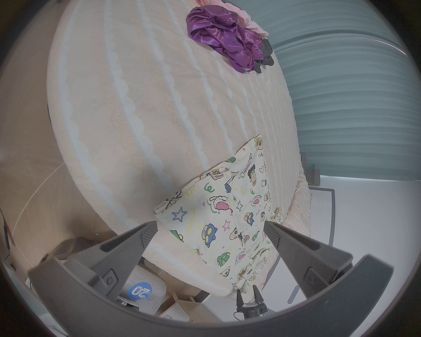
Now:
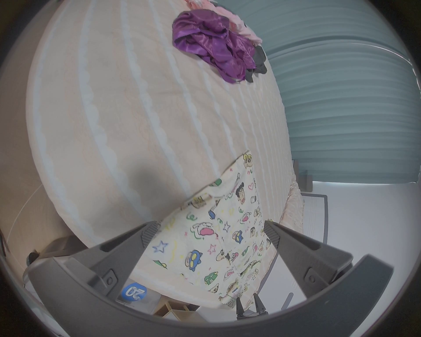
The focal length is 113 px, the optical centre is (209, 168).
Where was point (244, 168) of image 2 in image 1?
[255, 150]
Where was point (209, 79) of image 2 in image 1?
[222, 67]
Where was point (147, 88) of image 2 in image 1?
[170, 71]
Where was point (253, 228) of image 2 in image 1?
[263, 213]
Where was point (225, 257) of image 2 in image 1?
[238, 236]
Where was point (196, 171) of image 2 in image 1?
[213, 147]
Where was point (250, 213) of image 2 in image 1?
[261, 196]
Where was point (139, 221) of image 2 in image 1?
[160, 188]
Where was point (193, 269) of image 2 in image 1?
[208, 245]
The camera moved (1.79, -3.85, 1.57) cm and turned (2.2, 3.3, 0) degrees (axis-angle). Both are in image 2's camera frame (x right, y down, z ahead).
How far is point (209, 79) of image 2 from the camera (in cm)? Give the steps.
Same point in image 1: (222, 67)
Lens distortion: too large to triangulate
Estimated depth ≈ 22.5 cm
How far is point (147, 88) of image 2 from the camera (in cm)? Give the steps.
Same point in image 1: (170, 71)
Lens distortion: too large to triangulate
Estimated depth ≈ 13.5 cm
